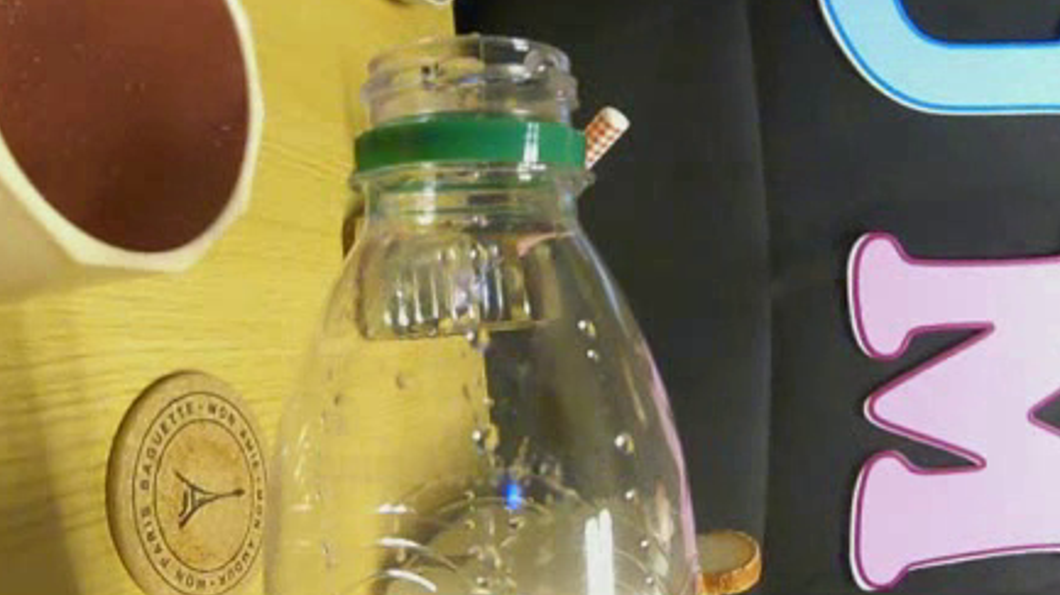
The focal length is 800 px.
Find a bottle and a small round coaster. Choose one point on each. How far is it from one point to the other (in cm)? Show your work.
Bottle: pixel (483, 517), depth ≈ 9.2 cm
Small round coaster: pixel (189, 464), depth ≈ 26.2 cm
Gap in the image plane ≈ 10.7 cm
Depth gap = 26.2 - 9.2 = 17.0 cm
Total distance = sqrt(gap in the image plane^2 + depth gap^2) = sqrt(10.7^2 + 17.0^2) = 20.1 cm
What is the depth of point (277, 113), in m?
0.36
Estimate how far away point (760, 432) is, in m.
0.66
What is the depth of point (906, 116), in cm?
58.5
